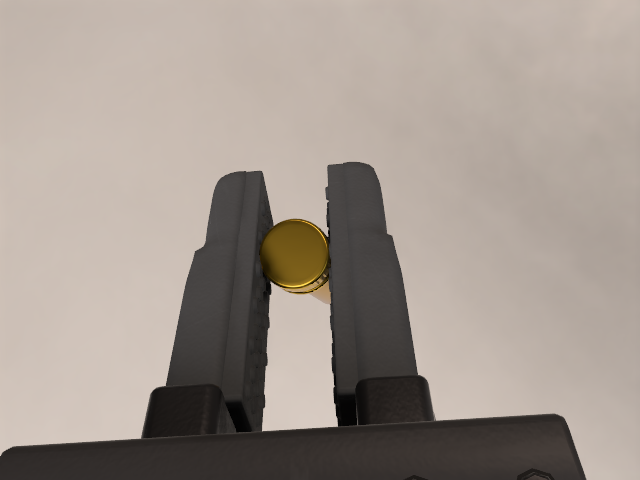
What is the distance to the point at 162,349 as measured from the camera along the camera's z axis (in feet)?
1.192

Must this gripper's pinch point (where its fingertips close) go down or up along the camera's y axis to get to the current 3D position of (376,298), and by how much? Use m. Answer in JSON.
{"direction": "down", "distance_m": 0.020}

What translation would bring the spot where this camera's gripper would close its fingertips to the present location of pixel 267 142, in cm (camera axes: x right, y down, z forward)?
(-3.0, -5.4, 25.1)

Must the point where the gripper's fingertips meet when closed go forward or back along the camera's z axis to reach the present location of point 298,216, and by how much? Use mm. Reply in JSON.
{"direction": "forward", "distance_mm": 238}

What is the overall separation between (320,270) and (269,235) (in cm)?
1.2

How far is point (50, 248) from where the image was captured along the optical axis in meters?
0.389

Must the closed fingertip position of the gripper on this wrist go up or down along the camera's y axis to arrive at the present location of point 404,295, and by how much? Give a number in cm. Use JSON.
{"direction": "down", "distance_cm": 1.9}

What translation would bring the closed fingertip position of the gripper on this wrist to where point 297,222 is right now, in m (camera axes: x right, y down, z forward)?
(0.000, 0.007, -0.019)

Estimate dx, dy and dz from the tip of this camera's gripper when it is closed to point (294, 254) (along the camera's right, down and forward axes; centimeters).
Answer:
(0.0, 1.3, -2.1)

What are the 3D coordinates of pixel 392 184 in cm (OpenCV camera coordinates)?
(4.5, -3.5, 36.3)

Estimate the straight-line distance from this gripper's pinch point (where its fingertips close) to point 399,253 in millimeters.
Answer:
230

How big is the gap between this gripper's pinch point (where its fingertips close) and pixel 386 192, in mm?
238

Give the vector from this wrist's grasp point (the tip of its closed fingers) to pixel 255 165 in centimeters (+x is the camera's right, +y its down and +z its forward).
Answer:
(-3.8, -3.9, 24.9)

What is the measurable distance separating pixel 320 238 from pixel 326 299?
1.56 inches

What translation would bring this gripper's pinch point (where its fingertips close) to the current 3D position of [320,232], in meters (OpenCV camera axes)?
(0.005, 0.009, -0.020)

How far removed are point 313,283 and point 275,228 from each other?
0.51 inches

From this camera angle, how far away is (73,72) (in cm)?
41.5

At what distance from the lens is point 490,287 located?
341mm

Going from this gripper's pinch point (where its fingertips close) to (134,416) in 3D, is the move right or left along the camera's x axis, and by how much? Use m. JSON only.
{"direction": "left", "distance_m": 0.110}

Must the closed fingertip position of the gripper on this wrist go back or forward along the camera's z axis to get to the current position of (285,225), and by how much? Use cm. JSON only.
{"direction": "back", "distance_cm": 1.9}
